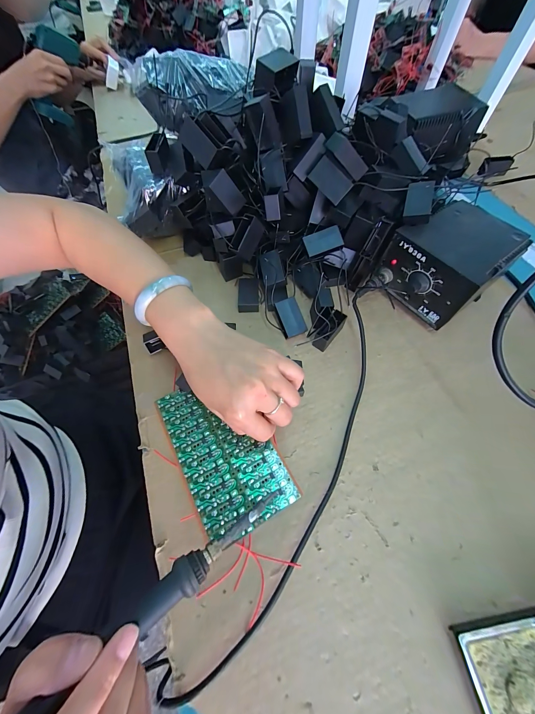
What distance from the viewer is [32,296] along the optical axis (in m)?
0.712

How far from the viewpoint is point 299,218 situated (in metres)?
0.358

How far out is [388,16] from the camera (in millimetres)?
647

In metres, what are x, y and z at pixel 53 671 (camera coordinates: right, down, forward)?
(-0.109, 0.159, 0.151)

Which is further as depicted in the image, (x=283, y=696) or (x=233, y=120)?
(x=233, y=120)

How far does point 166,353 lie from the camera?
347 millimetres

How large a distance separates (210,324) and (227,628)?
25.0 cm

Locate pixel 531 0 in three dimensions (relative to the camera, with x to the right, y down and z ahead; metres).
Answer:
(0.432, -0.585, 0.393)

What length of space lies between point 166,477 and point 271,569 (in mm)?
129

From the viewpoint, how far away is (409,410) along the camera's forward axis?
31.3cm

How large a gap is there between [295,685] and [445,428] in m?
0.258

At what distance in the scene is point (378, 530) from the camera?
266mm

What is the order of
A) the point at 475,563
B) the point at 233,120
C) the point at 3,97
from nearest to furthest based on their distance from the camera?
the point at 475,563
the point at 233,120
the point at 3,97

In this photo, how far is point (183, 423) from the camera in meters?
0.296

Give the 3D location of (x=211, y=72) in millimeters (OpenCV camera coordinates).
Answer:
(-79, -409, 349)

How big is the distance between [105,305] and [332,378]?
0.747 meters

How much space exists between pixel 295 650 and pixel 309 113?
51.7 centimetres

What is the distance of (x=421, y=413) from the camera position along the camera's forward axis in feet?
1.023

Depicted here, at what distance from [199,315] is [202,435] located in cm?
13.0

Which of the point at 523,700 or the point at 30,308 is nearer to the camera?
the point at 523,700

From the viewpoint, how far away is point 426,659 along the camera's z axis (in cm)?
22.9

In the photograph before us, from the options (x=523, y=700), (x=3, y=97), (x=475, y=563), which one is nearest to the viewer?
(x=523, y=700)

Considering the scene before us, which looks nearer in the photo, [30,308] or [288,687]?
[288,687]
